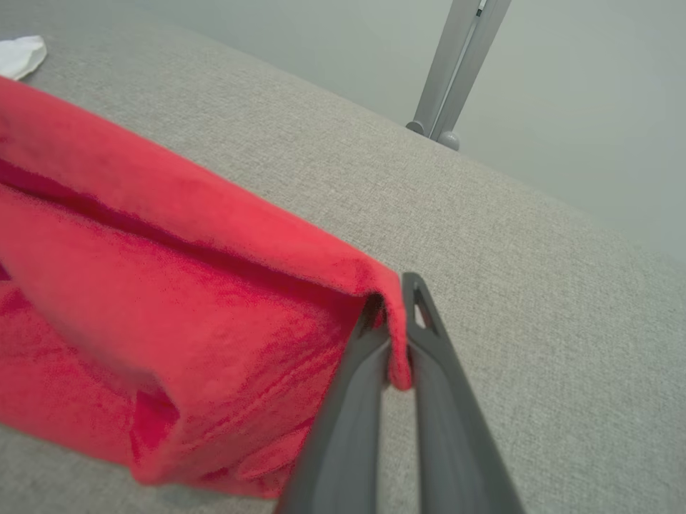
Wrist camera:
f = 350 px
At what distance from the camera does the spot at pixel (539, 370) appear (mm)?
Approximately 175 millimetres.

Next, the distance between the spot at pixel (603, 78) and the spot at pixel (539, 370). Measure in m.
Approximately 0.431 metres.

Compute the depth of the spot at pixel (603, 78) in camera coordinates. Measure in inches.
Approximately 15.7 inches.

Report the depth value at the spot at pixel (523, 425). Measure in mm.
Approximately 154 millimetres.

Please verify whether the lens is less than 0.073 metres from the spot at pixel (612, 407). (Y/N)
N.

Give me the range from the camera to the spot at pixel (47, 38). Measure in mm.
Approximately 284 millimetres.

